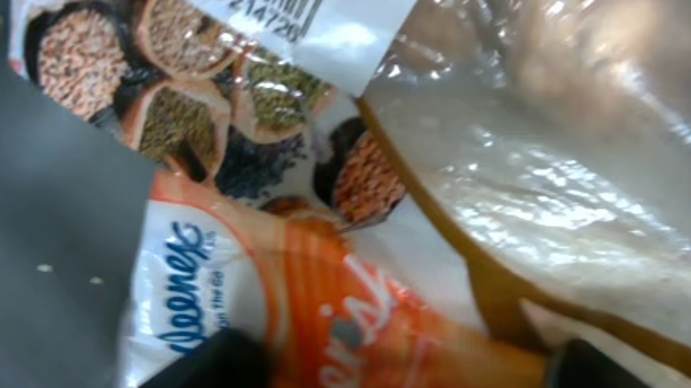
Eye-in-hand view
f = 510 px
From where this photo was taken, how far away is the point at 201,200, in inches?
3.4 in
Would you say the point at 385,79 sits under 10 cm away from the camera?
yes
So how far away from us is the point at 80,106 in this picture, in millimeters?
88 mm
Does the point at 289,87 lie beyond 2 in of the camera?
yes
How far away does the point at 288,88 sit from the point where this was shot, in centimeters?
7.5 cm
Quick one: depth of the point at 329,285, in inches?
3.2 in
